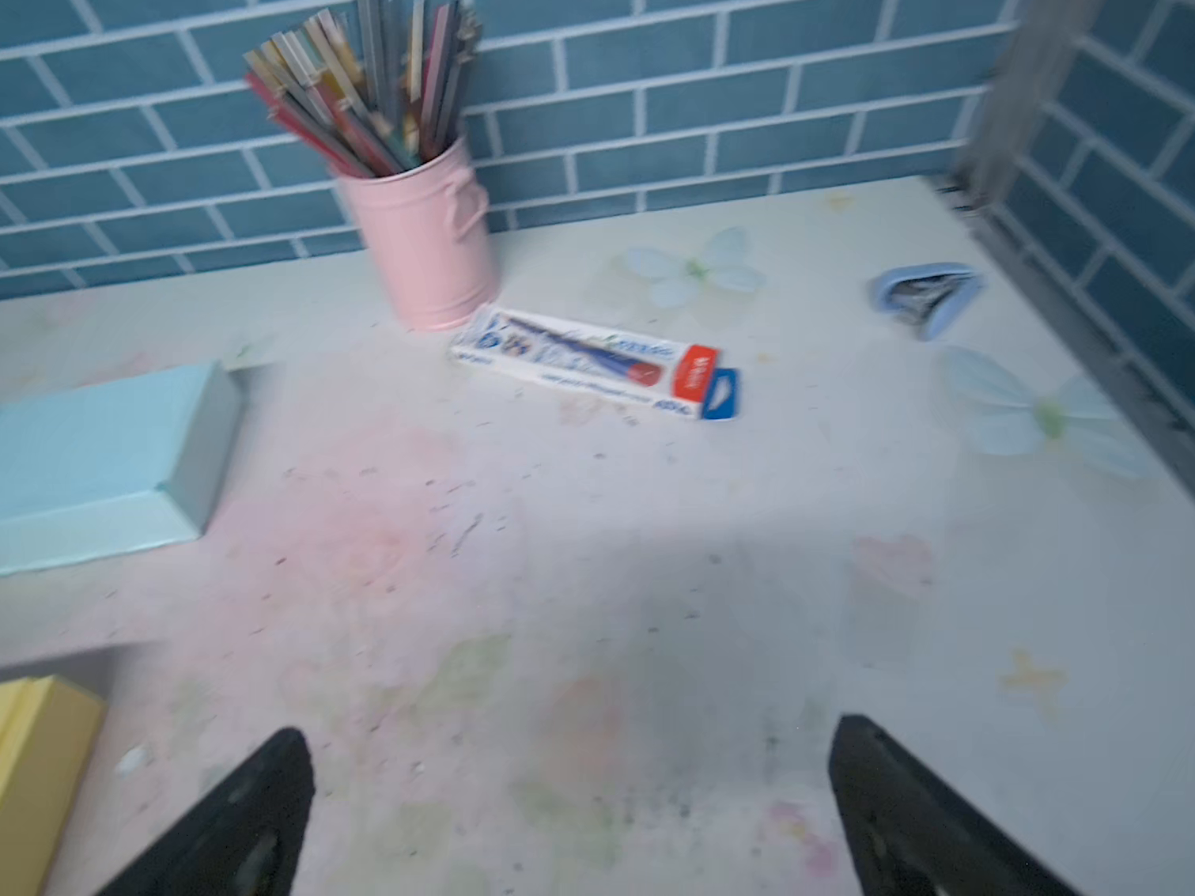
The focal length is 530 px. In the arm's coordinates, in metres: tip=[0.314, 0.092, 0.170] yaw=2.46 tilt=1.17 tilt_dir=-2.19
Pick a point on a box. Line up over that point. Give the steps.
Box: pixel (90, 472)
Going straight down, the gripper lands at: (616, 849)
Offset right in the image ~ -0.302 m
Offset up in the image ~ 0.176 m
Image right, in the arm's axes = (cos(yaw), sin(yaw)) = (cos(2.46), sin(2.46)) = (-0.777, 0.630)
Image up, in the arm's axes = (-sin(yaw), cos(yaw)) = (-0.630, -0.777)
Move = offset right * image right + offset up * image up = -0.302 * (-0.777, 0.630) + 0.176 * (-0.630, -0.777) = (0.124, -0.327) m
Target = tip + move = (0.314, 0.092) + (0.124, -0.327) = (0.438, -0.235) m
Distance to move = sqrt(0.124**2 + (-0.327)**2) = 0.350 m
Lined up already (within 0.02 m)? 0.350 >= 0.02, so no
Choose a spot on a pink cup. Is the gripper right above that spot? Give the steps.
Pink cup: pixel (417, 212)
Going straight down, the gripper lands at: (616, 849)
Offset right in the image ~ -0.103 m
Offset up in the image ~ 0.317 m
Image right, in the arm's axes = (cos(yaw), sin(yaw)) = (cos(2.46), sin(2.46)) = (-0.777, 0.630)
Image up, in the arm's axes = (-sin(yaw), cos(yaw)) = (-0.630, -0.777)
Move = offset right * image right + offset up * image up = -0.103 * (-0.777, 0.630) + 0.317 * (-0.630, -0.777) = (-0.120, -0.311) m
Target = tip + move = (0.314, 0.092) + (-0.120, -0.311) = (0.194, -0.219) m
Distance to move = sqrt((-0.120)**2 + (-0.311)**2) = 0.333 m
Lined up (within 0.02 m)? 0.333 >= 0.02, so no
